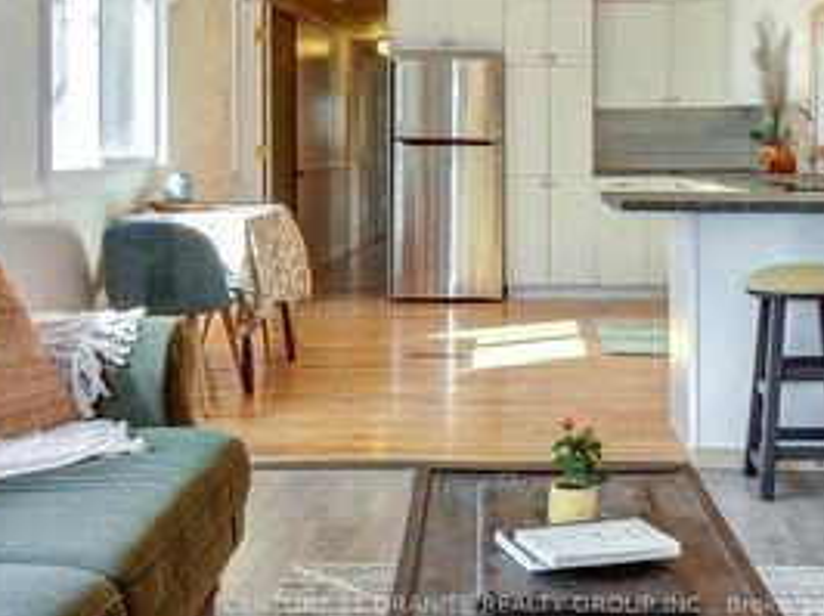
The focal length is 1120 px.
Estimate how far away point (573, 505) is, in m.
1.972
